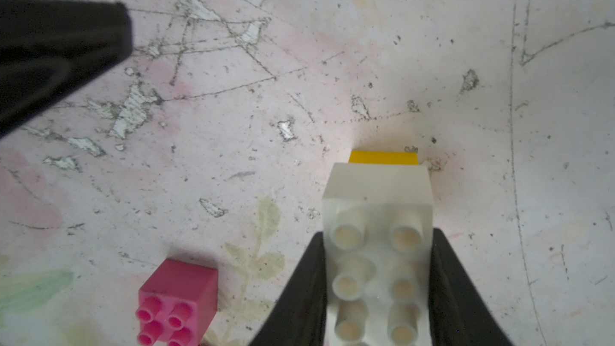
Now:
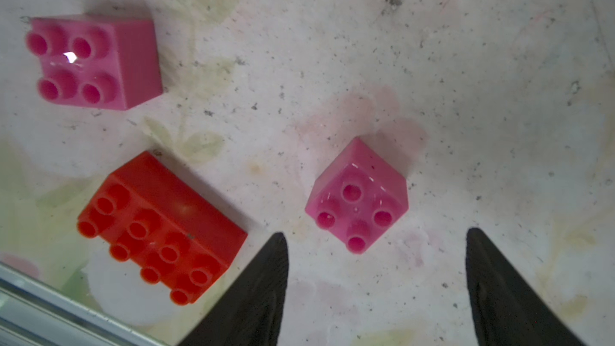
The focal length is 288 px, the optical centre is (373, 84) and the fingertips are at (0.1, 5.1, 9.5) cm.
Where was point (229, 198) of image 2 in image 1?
out of view
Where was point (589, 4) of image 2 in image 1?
[533, 309]
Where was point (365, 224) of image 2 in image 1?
out of view
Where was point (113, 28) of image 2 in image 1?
[196, 303]
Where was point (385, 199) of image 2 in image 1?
out of view
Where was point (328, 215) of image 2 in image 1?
out of view
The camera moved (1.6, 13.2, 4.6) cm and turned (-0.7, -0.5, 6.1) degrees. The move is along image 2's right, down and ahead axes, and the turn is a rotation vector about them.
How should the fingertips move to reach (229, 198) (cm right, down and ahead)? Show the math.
Match in image 1: out of view, so can't triangulate
Estimated depth ≈ 14.4 cm
Right of the camera ≈ -7.2 cm
Down from the camera ≈ 5.3 cm
From the fingertips = (right, down, depth) − fingertips = (-7.2, 5.3, 14.4) − (0.1, 5.1, 9.5) = (-7.3, 0.2, 4.9) cm
Between the fingers? no
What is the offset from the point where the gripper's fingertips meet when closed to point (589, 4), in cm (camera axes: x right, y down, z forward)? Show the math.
Match in image 1: (533, 309)
Lens distortion: small, but non-square pixels can throw off triangulation
Estimated depth ≈ 11.2 cm
Right of the camera ≈ 8.4 cm
Down from the camera ≈ -2.9 cm
From the fingertips = (right, down, depth) − fingertips = (8.4, -2.9, 11.2) − (0.1, 5.1, 9.5) = (8.3, -8.0, 1.7) cm
Between the fingers? no
